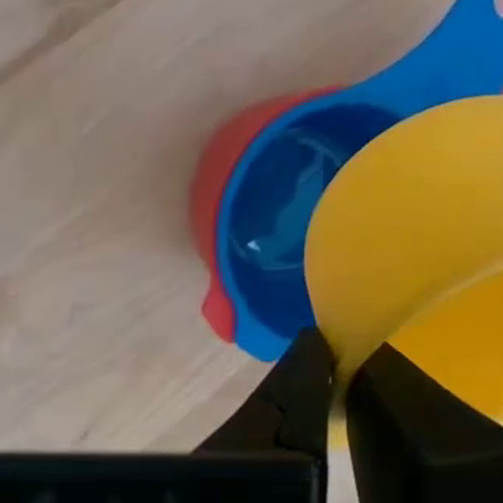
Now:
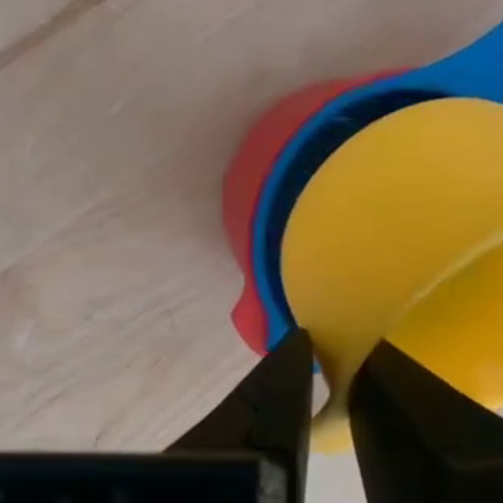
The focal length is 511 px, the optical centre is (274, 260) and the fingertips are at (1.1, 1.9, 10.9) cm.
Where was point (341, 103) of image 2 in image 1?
[290, 117]
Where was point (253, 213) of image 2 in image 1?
[215, 219]
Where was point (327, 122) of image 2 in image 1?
[278, 134]
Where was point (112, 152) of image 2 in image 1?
[85, 170]
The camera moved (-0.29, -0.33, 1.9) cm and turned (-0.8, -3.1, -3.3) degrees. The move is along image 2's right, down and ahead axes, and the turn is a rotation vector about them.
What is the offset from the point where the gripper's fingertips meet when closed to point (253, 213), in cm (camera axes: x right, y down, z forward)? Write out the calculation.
Match in image 1: (215, 219)
Lens distortion: small
Corrected for the turn = (215, 219) rotated by (0.8, 3.1, 3.3) degrees = (245, 209)
Parallax in x = 245 - 253 = -8 px, too small to triangulate
Depth by eye ~ 12.1 cm
Right of the camera = (x - centre x) * depth / focal length = (253 - 274) * 12.1 / 511 = -0.5 cm
Down from the camera = (y - centre y) * depth / focal length = (213 - 260) * 12.1 / 511 = -1.1 cm
From the fingertips = (right, down, depth) - fingertips = (-0.5, -1.1, 12.1) - (1.1, 1.9, 10.9) = (-1.6, -3.0, 1.2) cm
Would closing now pinch that exact spot? no
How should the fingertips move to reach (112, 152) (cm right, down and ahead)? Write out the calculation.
Match in image 1: (85, 170)
Lens distortion: small
Corrected for the turn = (85, 170) rotated by (0.8, 3.1, 3.3) degrees = (121, 155)
Parallax in x = 121 - 112 = 9 px, too small to triangulate
Depth by eye ~ 15.9 cm
Right of the camera = (x - centre x) * depth / focal length = (112 - 274) * 15.9 / 511 = -5.0 cm
Down from the camera = (y - centre y) * depth / focal length = (152 - 260) * 15.9 / 511 = -3.4 cm
From the fingertips = (right, down, depth) - fingertips = (-5.0, -3.4, 15.9) - (1.1, 1.9, 10.9) = (-6.1, -5.3, 5.0) cm
Would closing now pinch that exact spot? no
